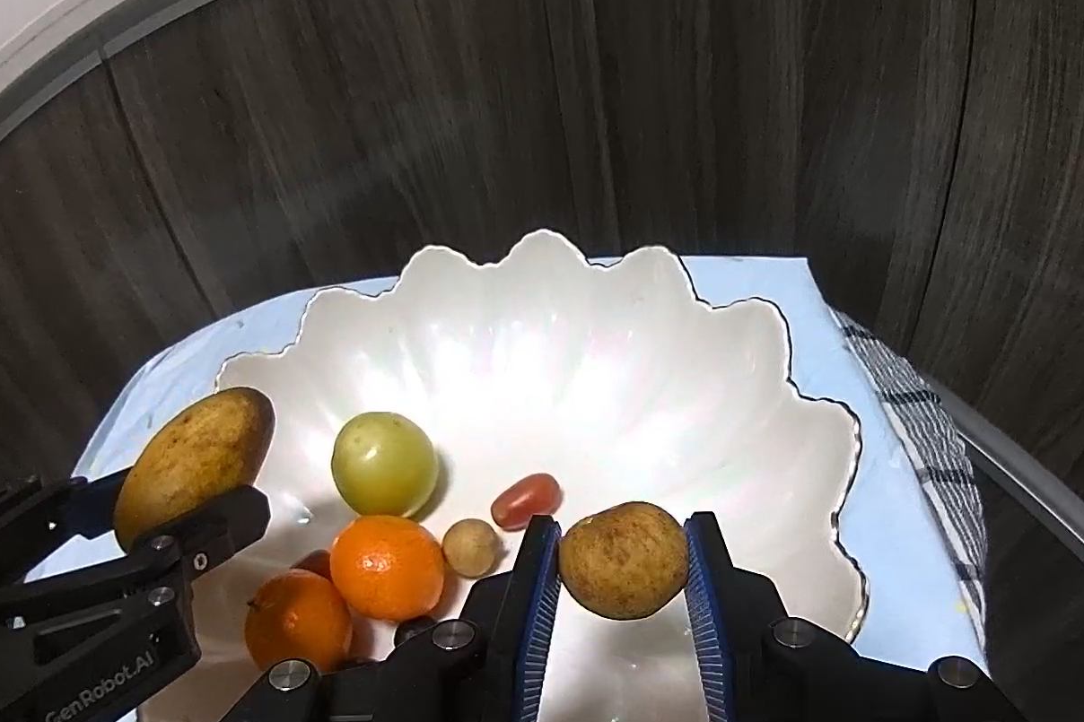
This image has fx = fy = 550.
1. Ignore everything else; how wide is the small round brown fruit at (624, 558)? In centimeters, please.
2.6
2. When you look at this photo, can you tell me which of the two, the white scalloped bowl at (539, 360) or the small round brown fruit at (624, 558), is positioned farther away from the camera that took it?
white scalloped bowl
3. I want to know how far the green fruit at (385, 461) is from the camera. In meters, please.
0.208
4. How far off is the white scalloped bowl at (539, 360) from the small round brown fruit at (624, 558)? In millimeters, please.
181
